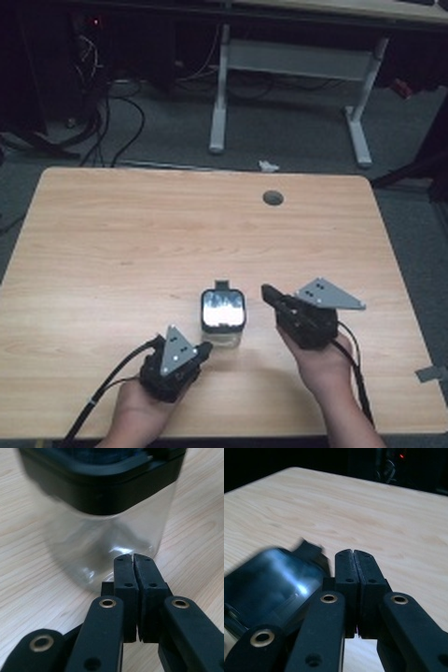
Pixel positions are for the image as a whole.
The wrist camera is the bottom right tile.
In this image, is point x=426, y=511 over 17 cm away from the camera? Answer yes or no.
yes
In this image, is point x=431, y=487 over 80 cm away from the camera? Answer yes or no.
yes
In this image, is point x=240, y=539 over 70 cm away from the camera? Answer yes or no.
no
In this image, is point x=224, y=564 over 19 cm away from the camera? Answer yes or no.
yes
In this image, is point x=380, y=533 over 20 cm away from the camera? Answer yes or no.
yes
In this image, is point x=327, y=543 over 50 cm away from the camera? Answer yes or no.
no
